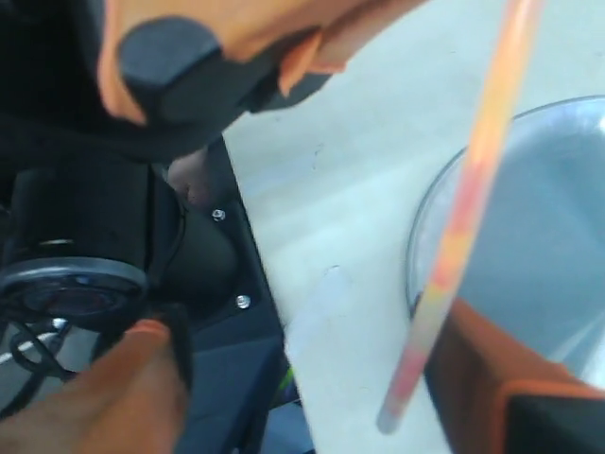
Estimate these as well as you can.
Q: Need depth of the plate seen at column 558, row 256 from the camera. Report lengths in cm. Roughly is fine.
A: It's roughly 30 centimetres from the lens.
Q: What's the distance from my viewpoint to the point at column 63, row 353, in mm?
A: 337 millimetres.
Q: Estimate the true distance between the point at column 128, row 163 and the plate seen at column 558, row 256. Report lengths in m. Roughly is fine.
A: 0.26 metres
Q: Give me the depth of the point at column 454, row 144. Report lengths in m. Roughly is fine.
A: Close to 0.36 metres.
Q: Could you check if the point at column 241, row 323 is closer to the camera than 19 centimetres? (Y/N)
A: N.
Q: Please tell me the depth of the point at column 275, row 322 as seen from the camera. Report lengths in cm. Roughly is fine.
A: Around 32 centimetres.
